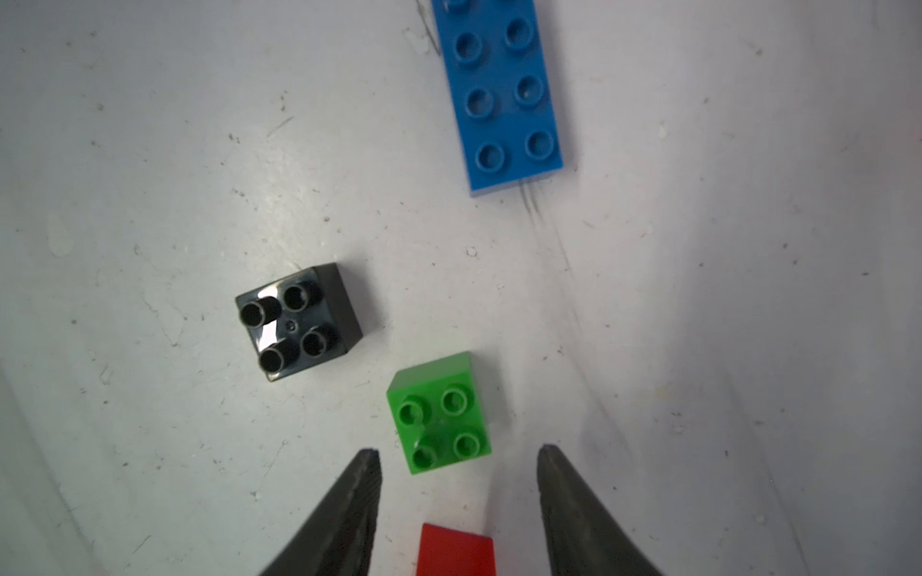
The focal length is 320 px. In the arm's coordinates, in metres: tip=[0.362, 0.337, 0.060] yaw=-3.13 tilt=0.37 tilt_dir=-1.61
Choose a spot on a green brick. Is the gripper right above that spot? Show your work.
Green brick: pixel (433, 402)
Where the gripper would land: (456, 427)
Gap right in the picture ~ -0.008 m
Gap up in the picture ~ 0.008 m
Picture right, in the arm's axes = (cos(yaw), sin(yaw)) = (cos(-3.13), sin(-3.13)) = (-1.000, -0.012)
Picture up, in the arm's axes = (-sin(yaw), cos(yaw)) = (0.012, -1.000)
Move = gap right * picture right + gap up * picture up = -0.008 * (-1.000, -0.012) + 0.008 * (0.012, -1.000) = (0.008, -0.008) m
Goal = tip + move = (0.362, 0.337) + (0.008, -0.008) = (0.370, 0.329) m
Length of the move = sqrt(0.008**2 + (-0.008)**2) = 0.011 m
Lined up (within 0.02 m)? 0.011 < 0.02, so yes
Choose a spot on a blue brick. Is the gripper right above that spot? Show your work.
Blue brick: pixel (488, 30)
Where the gripper would land: (456, 427)
Gap right in the picture ~ 0.009 m
Gap up in the picture ~ 0.125 m
Picture right, in the arm's axes = (cos(yaw), sin(yaw)) = (cos(-3.13), sin(-3.13)) = (-1.000, -0.012)
Picture up, in the arm's axes = (-sin(yaw), cos(yaw)) = (0.012, -1.000)
Move = gap right * picture right + gap up * picture up = 0.009 * (-1.000, -0.012) + 0.125 * (0.012, -1.000) = (-0.007, -0.125) m
Goal = tip + move = (0.362, 0.337) + (-0.007, -0.125) = (0.355, 0.212) m
Length of the move = sqrt((-0.007)**2 + (-0.125)**2) = 0.125 m
Lined up (within 0.02 m)? 0.125 >= 0.02, so no
